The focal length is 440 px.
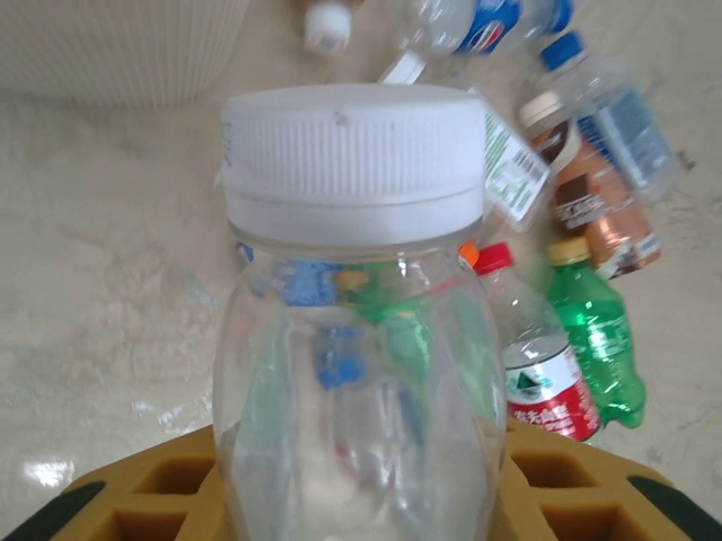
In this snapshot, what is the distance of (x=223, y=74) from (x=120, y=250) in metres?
0.134

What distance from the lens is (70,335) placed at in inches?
10.32

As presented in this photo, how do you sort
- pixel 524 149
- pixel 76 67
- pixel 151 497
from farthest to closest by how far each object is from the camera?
pixel 524 149 → pixel 76 67 → pixel 151 497

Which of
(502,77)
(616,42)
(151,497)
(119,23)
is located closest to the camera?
(151,497)

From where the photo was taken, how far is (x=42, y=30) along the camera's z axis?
6.52 inches

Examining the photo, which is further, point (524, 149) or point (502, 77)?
point (502, 77)

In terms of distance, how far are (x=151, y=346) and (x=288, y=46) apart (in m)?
0.224

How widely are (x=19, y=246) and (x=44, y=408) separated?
96mm

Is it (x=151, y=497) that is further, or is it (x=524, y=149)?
(x=524, y=149)

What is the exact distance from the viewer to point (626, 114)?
0.358m

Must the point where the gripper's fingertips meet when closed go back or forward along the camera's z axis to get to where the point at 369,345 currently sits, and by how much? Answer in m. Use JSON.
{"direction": "back", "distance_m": 0.020}

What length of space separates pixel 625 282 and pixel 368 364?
1.452 ft

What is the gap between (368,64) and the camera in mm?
330

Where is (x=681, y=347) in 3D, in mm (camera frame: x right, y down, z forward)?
(342, 84, 457)

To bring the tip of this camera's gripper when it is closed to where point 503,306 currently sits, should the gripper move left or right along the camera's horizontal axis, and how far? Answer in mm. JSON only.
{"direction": "right", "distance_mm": 113}

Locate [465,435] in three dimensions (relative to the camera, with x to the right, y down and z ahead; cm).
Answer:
(1.7, 2.7, 6.9)

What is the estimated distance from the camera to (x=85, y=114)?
0.266 meters

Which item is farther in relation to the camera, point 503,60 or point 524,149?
point 503,60

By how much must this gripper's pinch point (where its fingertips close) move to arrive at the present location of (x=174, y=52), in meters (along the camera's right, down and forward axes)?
(-0.087, -0.136, 0.112)

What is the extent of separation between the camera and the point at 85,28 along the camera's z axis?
6.57 inches

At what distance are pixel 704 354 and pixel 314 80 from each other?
49.1 cm

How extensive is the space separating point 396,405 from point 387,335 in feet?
0.038

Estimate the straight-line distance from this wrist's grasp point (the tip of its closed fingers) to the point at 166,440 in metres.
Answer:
0.235

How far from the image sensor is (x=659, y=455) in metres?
0.442

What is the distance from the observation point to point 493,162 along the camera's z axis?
0.325m

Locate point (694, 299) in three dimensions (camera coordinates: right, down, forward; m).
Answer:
(0.362, 0.034, 0.466)

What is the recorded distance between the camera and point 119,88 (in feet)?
0.781
